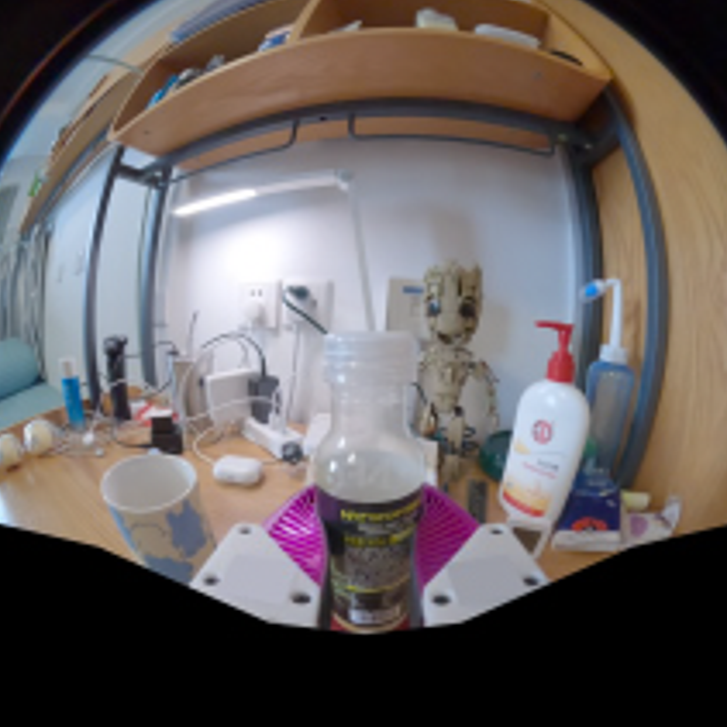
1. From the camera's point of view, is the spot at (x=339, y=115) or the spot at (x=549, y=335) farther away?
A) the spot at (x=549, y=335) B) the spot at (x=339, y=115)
A)
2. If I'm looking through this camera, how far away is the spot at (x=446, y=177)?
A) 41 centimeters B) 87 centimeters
A)
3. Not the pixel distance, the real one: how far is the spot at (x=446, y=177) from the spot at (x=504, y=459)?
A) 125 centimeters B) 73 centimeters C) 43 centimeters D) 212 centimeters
C)
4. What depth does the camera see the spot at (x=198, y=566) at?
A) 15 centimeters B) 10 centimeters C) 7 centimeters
A)
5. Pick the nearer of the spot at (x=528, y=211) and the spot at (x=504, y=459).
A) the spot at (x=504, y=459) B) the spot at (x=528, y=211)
A)
